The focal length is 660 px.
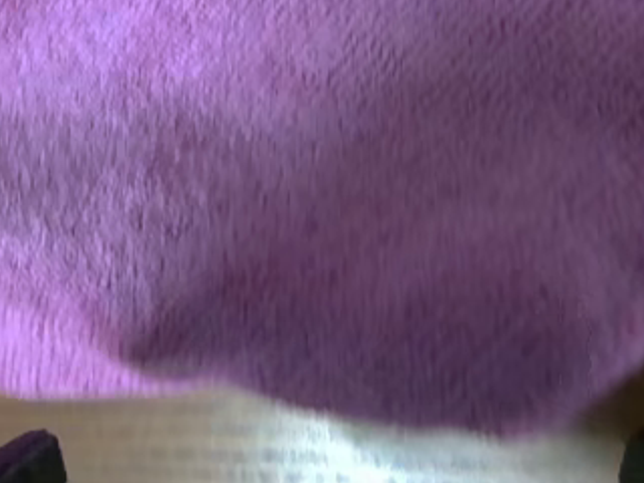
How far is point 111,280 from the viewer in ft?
0.391

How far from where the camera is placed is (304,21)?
11.0cm

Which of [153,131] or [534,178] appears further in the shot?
[153,131]

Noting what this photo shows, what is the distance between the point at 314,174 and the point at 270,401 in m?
0.043

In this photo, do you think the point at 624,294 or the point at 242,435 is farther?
the point at 242,435

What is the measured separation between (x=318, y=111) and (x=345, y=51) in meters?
0.011

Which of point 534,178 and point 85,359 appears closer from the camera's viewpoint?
point 534,178

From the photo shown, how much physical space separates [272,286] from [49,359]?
48mm

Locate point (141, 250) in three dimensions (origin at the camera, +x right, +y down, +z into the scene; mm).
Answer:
(-32, 2, 118)

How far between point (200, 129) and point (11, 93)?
0.146 ft

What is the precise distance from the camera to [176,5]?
0.118 m

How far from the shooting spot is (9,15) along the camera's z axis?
0.132 metres

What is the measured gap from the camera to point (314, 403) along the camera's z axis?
11.3 cm

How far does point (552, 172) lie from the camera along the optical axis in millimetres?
99

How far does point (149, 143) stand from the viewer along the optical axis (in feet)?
0.398

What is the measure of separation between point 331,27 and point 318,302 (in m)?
0.046

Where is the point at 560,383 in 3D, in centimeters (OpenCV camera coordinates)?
(3.7, 2.2, 10.1)

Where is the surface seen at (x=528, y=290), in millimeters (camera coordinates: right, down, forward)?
(32, 8, 101)

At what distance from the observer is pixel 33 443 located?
0.089 m

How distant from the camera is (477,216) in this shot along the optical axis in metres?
0.103

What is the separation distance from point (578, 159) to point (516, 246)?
0.016m
